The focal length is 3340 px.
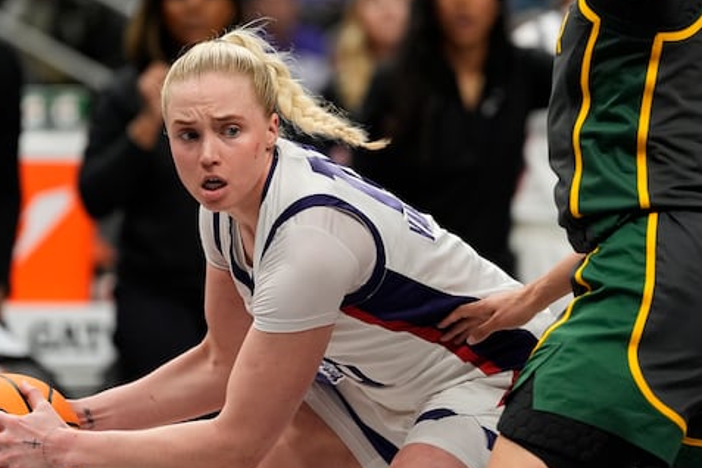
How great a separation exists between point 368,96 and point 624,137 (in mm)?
5554

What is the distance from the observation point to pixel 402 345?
798 cm

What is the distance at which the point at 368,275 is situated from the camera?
7.59 meters

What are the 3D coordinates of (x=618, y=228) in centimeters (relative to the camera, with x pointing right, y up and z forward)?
(57, 1, 707)

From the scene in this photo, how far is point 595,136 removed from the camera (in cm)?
709

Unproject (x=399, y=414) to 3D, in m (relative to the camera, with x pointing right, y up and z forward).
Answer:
(0.12, -0.45, 8.35)

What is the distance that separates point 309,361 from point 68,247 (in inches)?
292

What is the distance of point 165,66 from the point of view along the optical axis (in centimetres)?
1236

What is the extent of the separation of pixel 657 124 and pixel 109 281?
27.2 feet

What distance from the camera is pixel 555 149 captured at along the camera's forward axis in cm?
731

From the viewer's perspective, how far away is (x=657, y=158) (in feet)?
23.0

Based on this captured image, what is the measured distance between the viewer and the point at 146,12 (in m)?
12.6

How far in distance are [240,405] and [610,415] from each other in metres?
0.92

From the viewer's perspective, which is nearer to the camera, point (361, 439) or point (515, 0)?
point (361, 439)

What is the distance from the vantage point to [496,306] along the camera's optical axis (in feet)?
25.9

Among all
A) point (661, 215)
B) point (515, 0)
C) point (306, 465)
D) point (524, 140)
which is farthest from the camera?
point (515, 0)

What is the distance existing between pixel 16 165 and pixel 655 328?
6.61 meters

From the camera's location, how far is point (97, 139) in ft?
41.3

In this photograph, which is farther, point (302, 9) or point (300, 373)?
point (302, 9)

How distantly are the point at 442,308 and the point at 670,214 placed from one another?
1044 mm

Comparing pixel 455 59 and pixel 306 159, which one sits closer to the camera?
pixel 306 159

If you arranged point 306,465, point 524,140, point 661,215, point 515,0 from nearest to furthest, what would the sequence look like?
point 661,215, point 306,465, point 524,140, point 515,0

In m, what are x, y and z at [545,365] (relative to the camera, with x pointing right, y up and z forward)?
(0.41, -0.27, 6.97)
